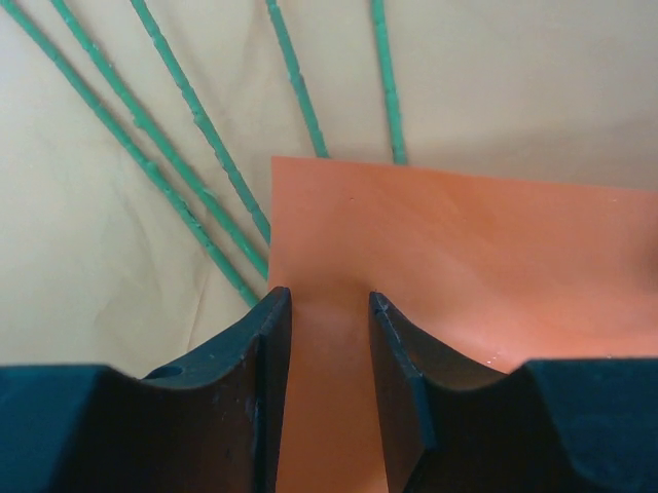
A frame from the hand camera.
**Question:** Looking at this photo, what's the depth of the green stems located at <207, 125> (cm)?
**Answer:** Roughly 16.8 cm.

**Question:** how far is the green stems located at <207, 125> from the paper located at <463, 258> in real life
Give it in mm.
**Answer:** About 117 mm, straight-line.

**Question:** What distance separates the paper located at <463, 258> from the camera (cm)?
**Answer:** 15.5 cm from the camera.

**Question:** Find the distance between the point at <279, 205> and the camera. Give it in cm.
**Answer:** It's 16.2 cm away.

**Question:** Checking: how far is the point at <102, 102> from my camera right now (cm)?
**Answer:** 17.4 cm.

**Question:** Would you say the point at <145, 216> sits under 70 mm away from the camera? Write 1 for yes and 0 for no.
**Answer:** 0

